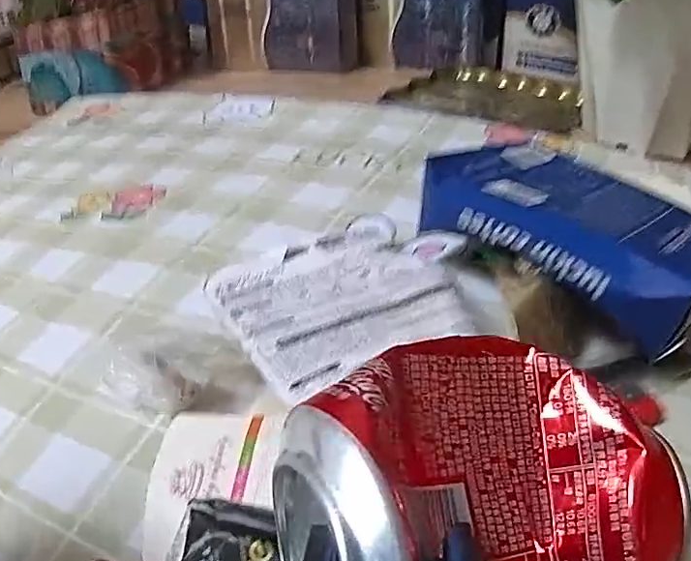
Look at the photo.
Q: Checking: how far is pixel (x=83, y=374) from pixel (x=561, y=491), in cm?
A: 23.1cm
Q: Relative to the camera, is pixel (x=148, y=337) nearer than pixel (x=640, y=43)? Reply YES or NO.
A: YES
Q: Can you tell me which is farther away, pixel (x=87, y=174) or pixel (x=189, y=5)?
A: pixel (x=189, y=5)
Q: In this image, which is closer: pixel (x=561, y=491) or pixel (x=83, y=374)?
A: pixel (x=561, y=491)
